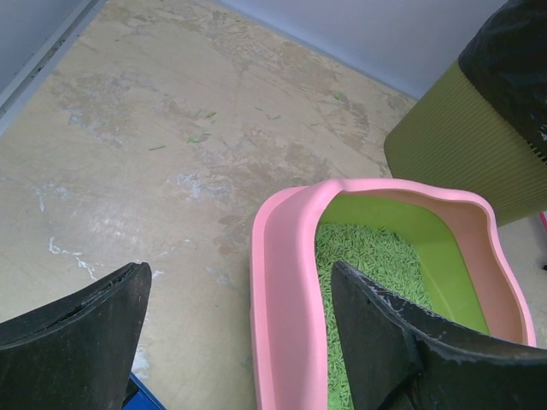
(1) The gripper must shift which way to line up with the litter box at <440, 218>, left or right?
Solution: Pretty sure it's right.
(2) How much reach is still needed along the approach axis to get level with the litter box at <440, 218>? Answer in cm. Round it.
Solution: It's 20 centimetres.
